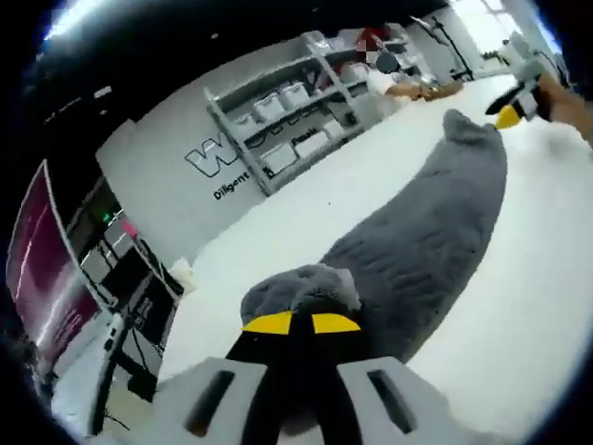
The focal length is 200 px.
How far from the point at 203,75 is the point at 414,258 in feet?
10.631

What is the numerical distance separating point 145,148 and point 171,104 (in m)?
0.709

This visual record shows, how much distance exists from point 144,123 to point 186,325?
9.483 ft

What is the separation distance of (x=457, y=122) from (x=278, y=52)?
3.367 m

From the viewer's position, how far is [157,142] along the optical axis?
2.041 m

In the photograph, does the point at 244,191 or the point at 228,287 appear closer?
the point at 228,287

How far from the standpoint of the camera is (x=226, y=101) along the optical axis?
1920 mm

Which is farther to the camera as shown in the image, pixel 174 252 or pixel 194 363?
pixel 174 252

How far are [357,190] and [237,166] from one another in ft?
7.712

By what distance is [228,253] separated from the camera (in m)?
0.589

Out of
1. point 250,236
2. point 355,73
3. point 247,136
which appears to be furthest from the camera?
point 355,73

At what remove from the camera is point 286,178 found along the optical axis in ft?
8.483

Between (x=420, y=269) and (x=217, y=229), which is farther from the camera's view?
(x=217, y=229)

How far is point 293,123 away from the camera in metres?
2.641

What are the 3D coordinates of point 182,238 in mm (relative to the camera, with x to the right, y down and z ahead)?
(-1420, 200, 2224)

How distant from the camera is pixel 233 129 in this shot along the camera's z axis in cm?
179.9

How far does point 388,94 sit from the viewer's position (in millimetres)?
1189

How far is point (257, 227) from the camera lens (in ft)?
2.103

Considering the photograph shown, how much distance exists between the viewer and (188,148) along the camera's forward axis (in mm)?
2223

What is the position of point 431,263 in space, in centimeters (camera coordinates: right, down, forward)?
(12.2, 3.7, 15.1)

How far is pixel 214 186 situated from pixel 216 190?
5.6 centimetres

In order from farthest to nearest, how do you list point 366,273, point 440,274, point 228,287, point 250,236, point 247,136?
point 247,136 → point 250,236 → point 228,287 → point 366,273 → point 440,274

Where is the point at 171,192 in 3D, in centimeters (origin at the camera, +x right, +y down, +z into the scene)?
(-153.5, -37.3, 210.9)
